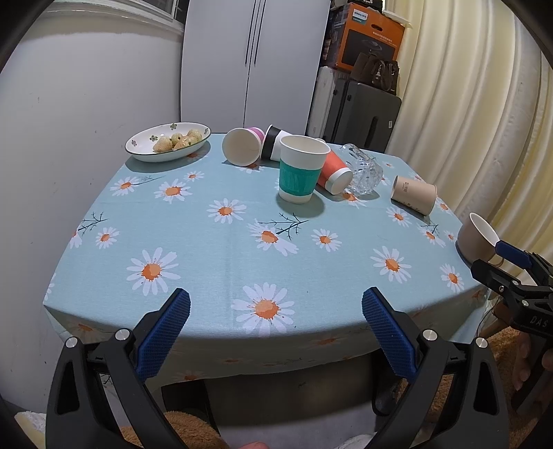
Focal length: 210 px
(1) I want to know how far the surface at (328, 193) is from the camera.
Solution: 37.6 cm
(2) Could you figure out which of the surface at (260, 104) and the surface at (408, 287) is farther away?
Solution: the surface at (260, 104)
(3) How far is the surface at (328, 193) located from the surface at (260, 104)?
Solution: 139.1 cm
